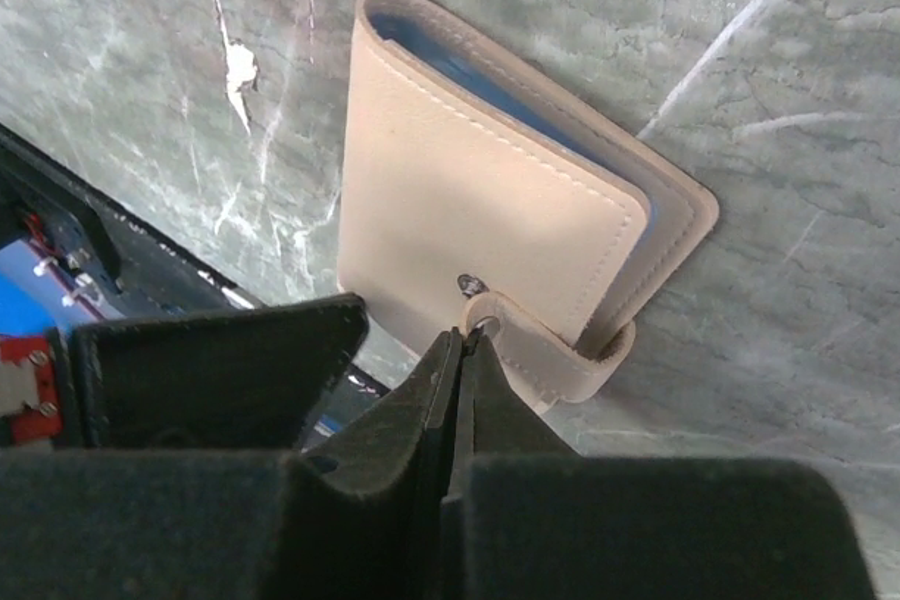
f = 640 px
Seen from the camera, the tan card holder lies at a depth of 5.3 inches.
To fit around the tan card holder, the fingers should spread 3.0 inches.
